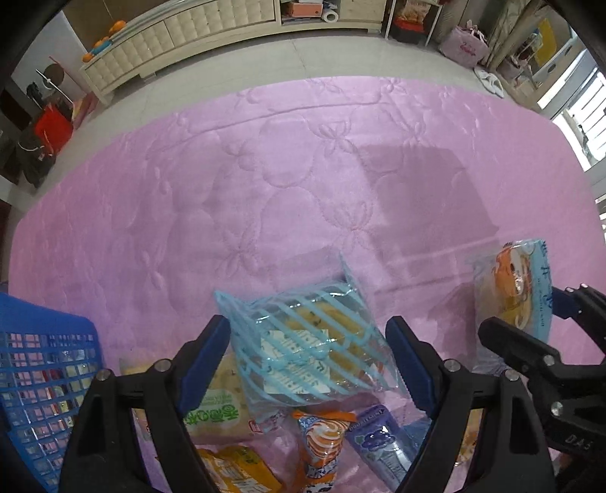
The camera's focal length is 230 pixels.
- Distance from pixel (118, 337) to the spot seen at (318, 440)? A rough figure will do.
- 6 inches
- In the actual world, the pink quilt seen at (303, 182) is how far from the purple-blue pack seen at (379, 444)? A rough figure will do.
- 6 inches
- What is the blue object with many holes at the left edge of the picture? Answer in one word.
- Basket
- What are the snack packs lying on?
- A pink quilted cover
- I need to know which of pixel (470, 143) and the spot seen at (318, 440) is farther from the camera.
- Pixel (470, 143)
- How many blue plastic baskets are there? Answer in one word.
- One
